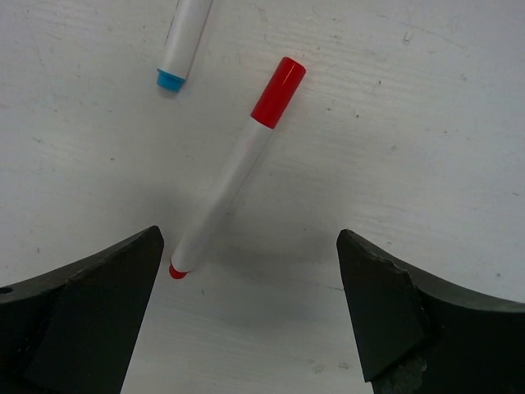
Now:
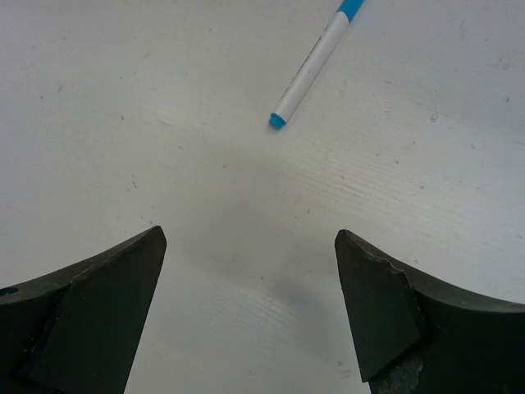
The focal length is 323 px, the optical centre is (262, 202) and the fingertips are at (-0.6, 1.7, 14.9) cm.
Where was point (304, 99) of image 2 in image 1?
[205, 32]
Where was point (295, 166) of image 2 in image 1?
[214, 144]
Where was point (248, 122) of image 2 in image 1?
[126, 85]
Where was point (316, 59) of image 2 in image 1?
out of view
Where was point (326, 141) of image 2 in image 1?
[251, 99]
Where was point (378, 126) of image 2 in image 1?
[326, 64]
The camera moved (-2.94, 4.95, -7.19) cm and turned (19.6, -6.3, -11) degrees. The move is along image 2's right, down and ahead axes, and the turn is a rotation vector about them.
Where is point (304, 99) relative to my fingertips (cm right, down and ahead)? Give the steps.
Match in image 1: (205, 32)
Lens distortion: small
With the camera's turn undone = (205, 32) rotated by (-19.6, 6.3, 11) degrees = (265, 153)
Parallax in y = 153 - 99 = 54 px
Pixels from centre = 153 - 202 = -49 px
Depth = (focal length * move down - pixels from centre * move ahead) / parallax = (323 * 4.95 - (-49) * (-7.19)) / 54 = (1598.85 - 352.31) / 54 = 1246.54 / 54 = 23.1 cm
Right of the camera = (x - centre x) * depth / focal length = (304 - 262) * 23.1 / 323 = 3.0 cm
Down from the camera = (y - centre y) * depth / focal length = (99 - 202) * 23.1 / 323 = -7.4 cm
From the fingertips = (right, down, depth) - fingertips = (3.0, -7.4, 23.1) - (-0.6, 1.7, 14.9) = (3.6, -9.1, 8.2) cm
Would the fingertips close on that exact spot? no
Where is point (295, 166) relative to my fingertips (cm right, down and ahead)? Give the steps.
Match in image 1: (214, 144)
Lens distortion: small
With the camera's turn undone = (214, 144) rotated by (-19.6, 6.3, 11) degrees = (251, 250)
Parallax in y = 250 - 166 = 84 px
Pixels from centre = 250 - 202 = 48 px
Depth = (focal length * move down - pixels from centre * move ahead) / parallax = (323 * 4.95 - 48 * (-7.19)) / 84 = (1598.85 - (-345.12)) / 84 = 1943.97 / 84 = 23.1 cm
Right of the camera = (x - centre x) * depth / focal length = (295 - 262) * 23.1 / 323 = 2.4 cm
Down from the camera = (y - centre y) * depth / focal length = (166 - 202) * 23.1 / 323 = -2.6 cm
From the fingertips = (right, down, depth) - fingertips = (2.4, -2.6, 23.1) - (-0.6, 1.7, 14.9) = (3.0, -4.3, 8.2) cm
Would the fingertips close on that exact spot? no
